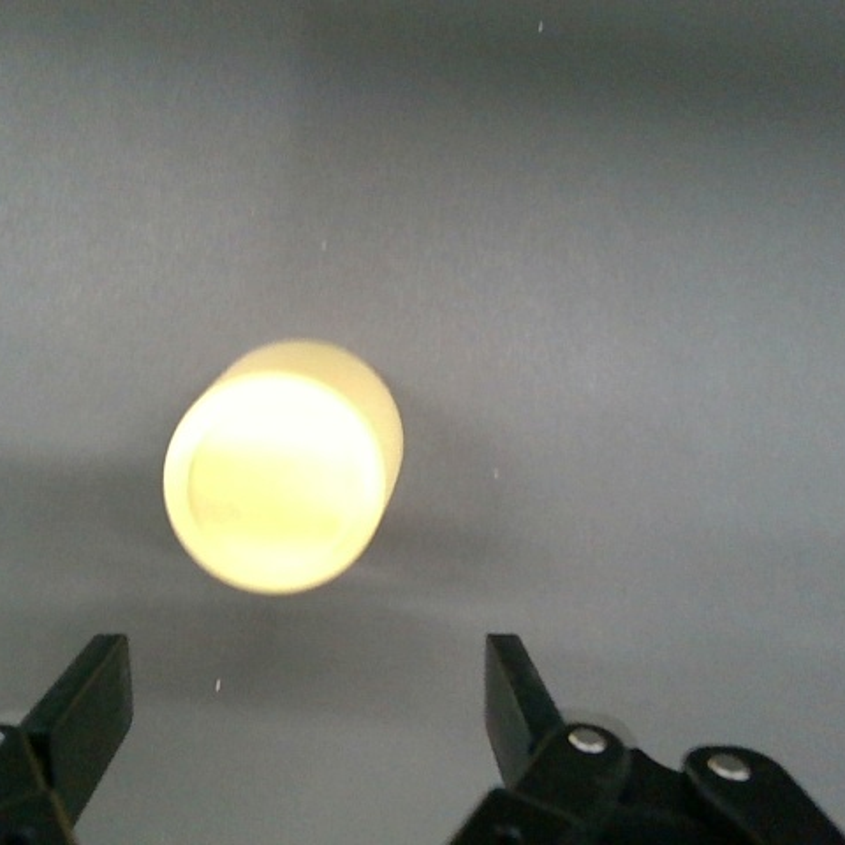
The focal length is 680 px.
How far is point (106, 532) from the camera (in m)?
0.262
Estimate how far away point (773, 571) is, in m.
0.257
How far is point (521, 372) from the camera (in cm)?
25.3
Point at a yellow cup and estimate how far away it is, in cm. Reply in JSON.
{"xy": [284, 458], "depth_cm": 16.8}
